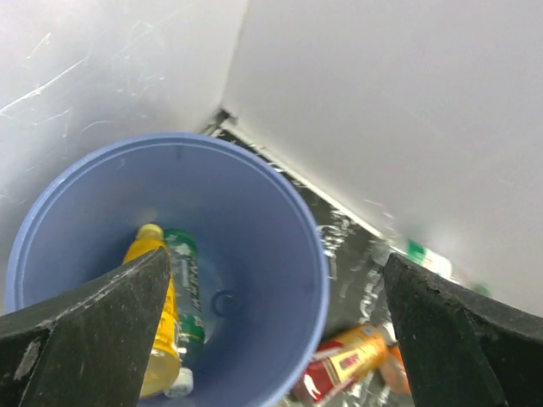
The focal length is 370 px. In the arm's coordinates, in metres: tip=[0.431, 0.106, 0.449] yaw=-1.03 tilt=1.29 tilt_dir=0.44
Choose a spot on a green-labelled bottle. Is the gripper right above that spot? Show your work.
Green-labelled bottle: pixel (191, 297)
Going straight down, the gripper lands at: (190, 325)
Error right in the image ≈ 0.000 m
Error up in the image ≈ 0.035 m
Image right, in the arm's axes = (cos(yaw), sin(yaw)) = (cos(-1.03), sin(-1.03)) = (0.515, -0.857)
Image up, in the arm's axes = (-sin(yaw), cos(yaw)) = (0.857, 0.515)
Move = error right * image right + error up * image up = 0.000 * (0.515, -0.857) + 0.035 * (0.857, 0.515) = (0.030, 0.018) m
Target = tip + move = (0.431, 0.106) + (0.030, 0.018) = (0.461, 0.124) m
Distance to move = sqrt(0.030^2 + 0.018^2) = 0.035 m
Lined up (within 0.02 m)? 0.035 >= 0.02, so no
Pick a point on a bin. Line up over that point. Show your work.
Bin: pixel (313, 249)
Going straight down, the gripper lands at: (190, 325)
Error right in the image ≈ 0.099 m
Error up in the image ≈ 0.064 m
Image right, in the arm's axes = (cos(yaw), sin(yaw)) = (cos(-1.03), sin(-1.03)) = (0.515, -0.857)
Image up, in the arm's axes = (-sin(yaw), cos(yaw)) = (0.857, 0.515)
Move = error right * image right + error up * image up = 0.099 * (0.515, -0.857) + 0.064 * (0.857, 0.515) = (0.106, -0.052) m
Target = tip + move = (0.431, 0.106) + (0.106, -0.052) = (0.537, 0.054) m
Distance to move = sqrt(0.106^2 + (-0.052)^2) = 0.118 m
Lined up to begin with (within 0.02 m)? 0.118 >= 0.02, so no
